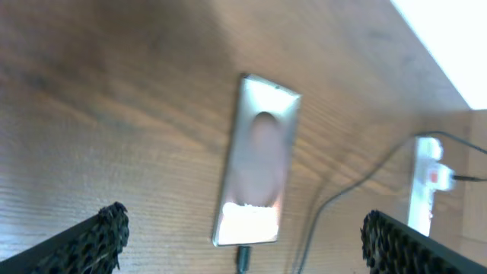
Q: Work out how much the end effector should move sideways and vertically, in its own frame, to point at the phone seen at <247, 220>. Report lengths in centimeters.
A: Move the gripper 0.3 centimeters to the right and 10.7 centimeters down.
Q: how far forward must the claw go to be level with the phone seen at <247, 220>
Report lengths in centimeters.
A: It's 11.1 centimeters.
